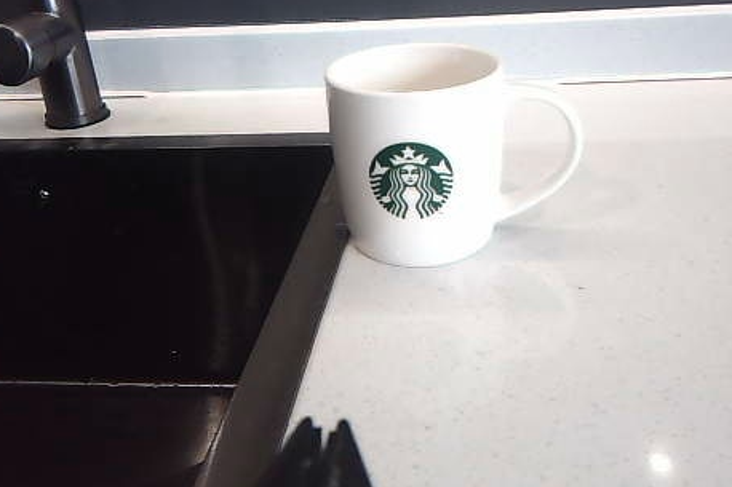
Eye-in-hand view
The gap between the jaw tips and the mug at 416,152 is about nine inches.
